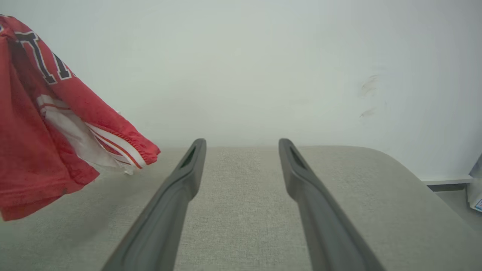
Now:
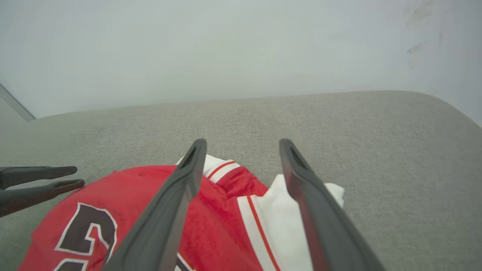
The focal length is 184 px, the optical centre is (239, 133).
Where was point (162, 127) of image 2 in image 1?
[156, 169]
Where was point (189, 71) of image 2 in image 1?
[182, 119]
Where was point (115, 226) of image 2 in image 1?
hidden
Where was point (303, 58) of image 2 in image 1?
[279, 116]
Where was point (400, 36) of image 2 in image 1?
[354, 103]
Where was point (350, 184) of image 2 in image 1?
hidden
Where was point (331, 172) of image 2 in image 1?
[298, 212]
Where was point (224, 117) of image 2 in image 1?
[212, 163]
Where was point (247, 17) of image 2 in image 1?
[235, 82]
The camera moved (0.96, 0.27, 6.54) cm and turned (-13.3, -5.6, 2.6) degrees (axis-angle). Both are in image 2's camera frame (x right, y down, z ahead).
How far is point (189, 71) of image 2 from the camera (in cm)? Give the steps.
In image 1: (182, 119)
Lens distortion: small
Without the rotation = (182, 119) rotated by (13.3, 5.6, -2.6) degrees = (198, 78)
Shift in x = 198 − 189 = 9 px, too small to triangulate
Depth ≈ 55.3 cm
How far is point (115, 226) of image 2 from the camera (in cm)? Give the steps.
In image 1: hidden, so can't triangulate
Depth ≈ 16.1 cm
